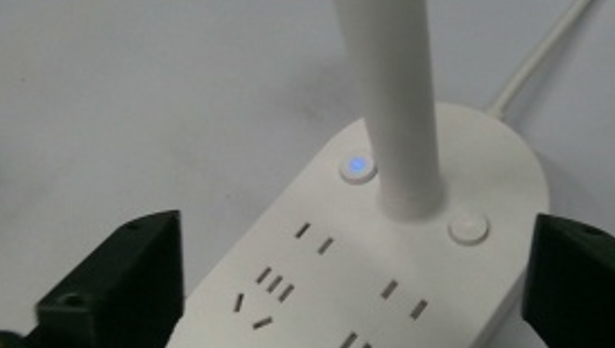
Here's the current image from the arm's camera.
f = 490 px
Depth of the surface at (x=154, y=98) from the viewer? The camera is 0.322 metres from the surface at (x=154, y=98).
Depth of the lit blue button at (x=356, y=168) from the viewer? Around 0.210 metres.
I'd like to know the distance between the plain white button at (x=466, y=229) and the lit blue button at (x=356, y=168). I get 0.053 metres.
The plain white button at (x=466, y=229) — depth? About 0.181 metres.
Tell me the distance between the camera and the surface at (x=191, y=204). 0.265 metres from the camera.
